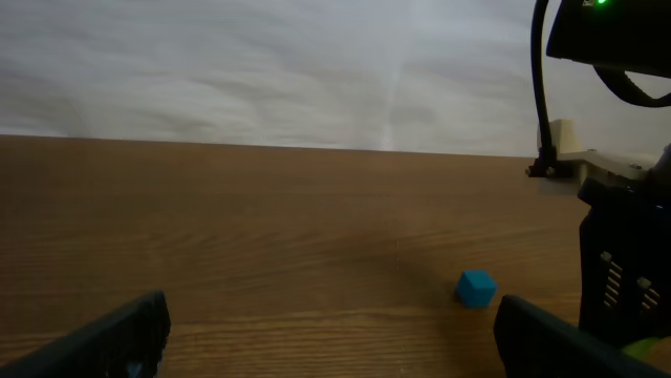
the small blue cube at (476, 287) depth - 337 mm.
the small blue cube at (476, 287) left/right of gripper - Right.
